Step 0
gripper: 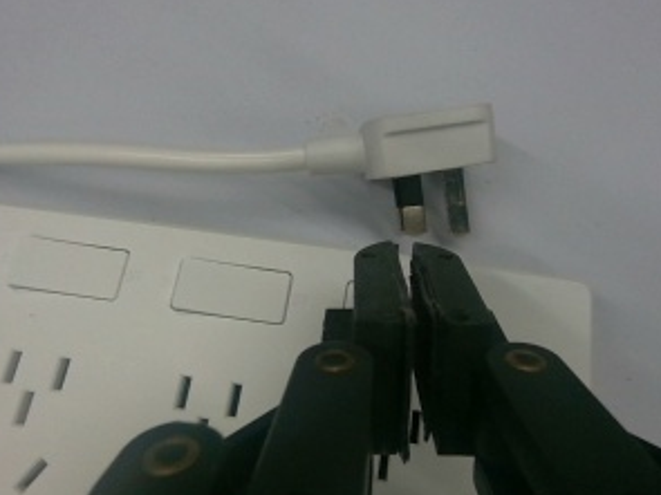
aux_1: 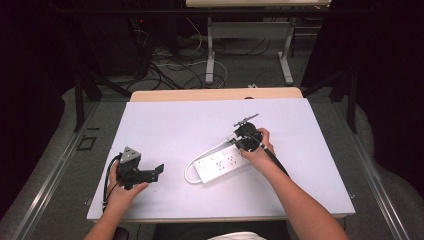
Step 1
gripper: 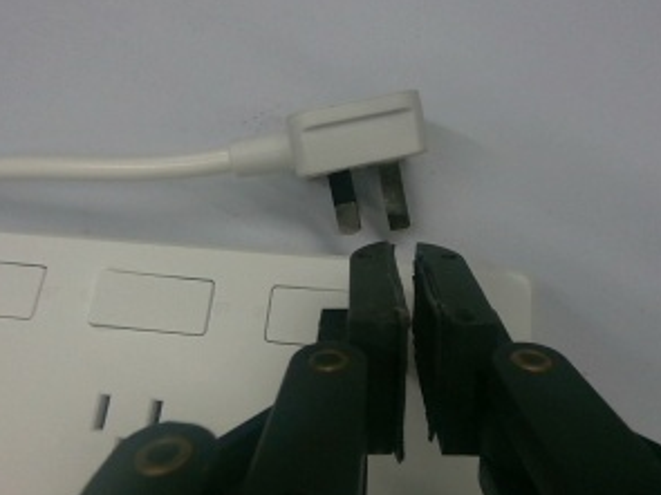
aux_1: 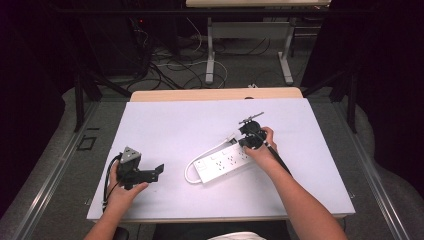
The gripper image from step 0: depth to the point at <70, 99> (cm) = 17.8
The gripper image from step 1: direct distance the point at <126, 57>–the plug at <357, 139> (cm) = 10.5
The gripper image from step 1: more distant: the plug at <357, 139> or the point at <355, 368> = plug at <357, 139>
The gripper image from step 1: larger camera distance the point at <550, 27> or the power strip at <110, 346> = point at <550, 27>
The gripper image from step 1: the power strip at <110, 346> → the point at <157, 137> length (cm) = 7.6
